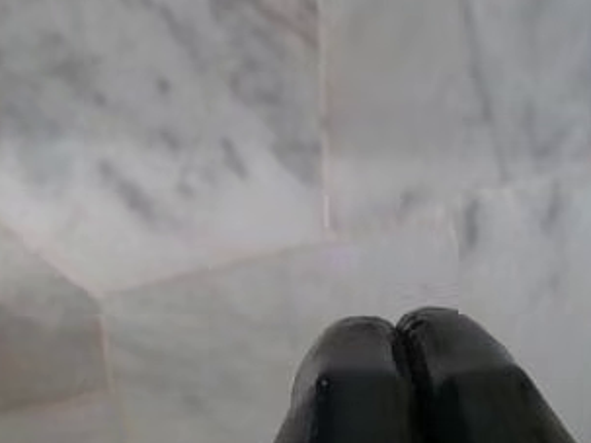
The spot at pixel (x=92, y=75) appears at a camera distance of seventy-four centimetres.
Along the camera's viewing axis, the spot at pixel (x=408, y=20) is seventy-one centimetres out.
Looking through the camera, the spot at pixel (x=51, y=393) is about sixty-nine centimetres away.
